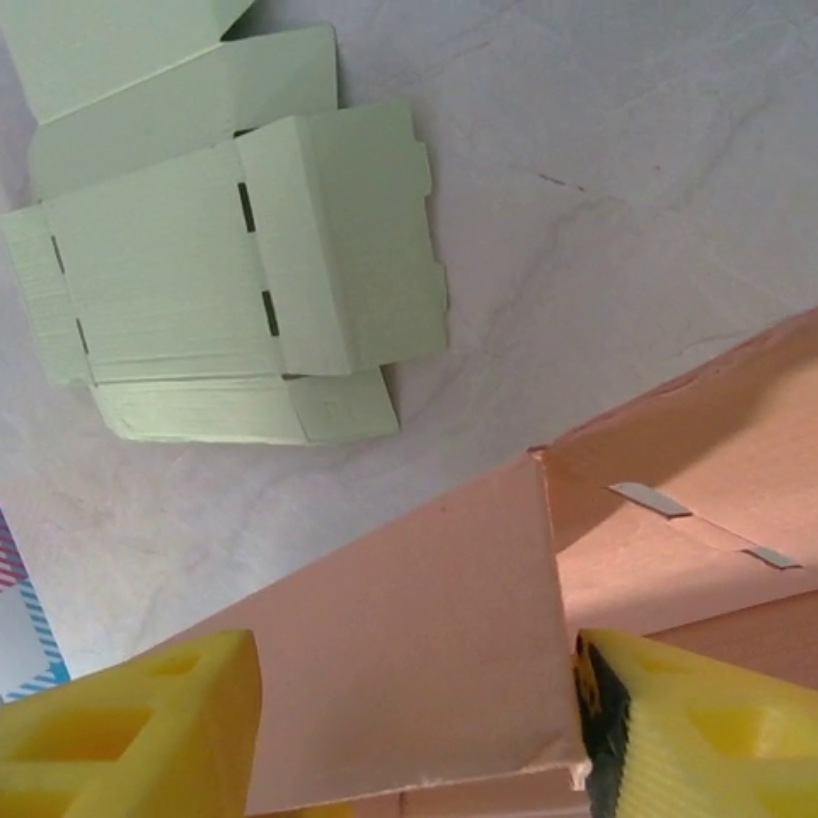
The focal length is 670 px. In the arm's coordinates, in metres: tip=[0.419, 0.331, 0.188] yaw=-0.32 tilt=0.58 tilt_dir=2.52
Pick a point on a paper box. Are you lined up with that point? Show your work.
Paper box: at (428, 614)
Spot straight below the gripper: (415, 662)
Offset right in the picture ≈ -0.001 m
Offset up in the picture ≈ 0.004 m
Picture right, in the arm's axes = (cos(yaw), sin(yaw)) = (cos(-0.32), sin(-0.32)) = (0.949, -0.315)
Picture up, in the arm's axes = (-sin(yaw), cos(yaw)) = (0.315, 0.949)
Move = offset right · picture right + offset up · picture up = -0.001 · (0.949, -0.315) + 0.004 · (0.315, 0.949) = (0.000, 0.004) m
Target = tip + move = (0.419, 0.331) + (0.000, 0.004) = (0.419, 0.335) m
Length of the move = √(0.000² + 0.004²) = 0.004 m
Lined up (within 0.02 m)? 0.004 < 0.02, so yes
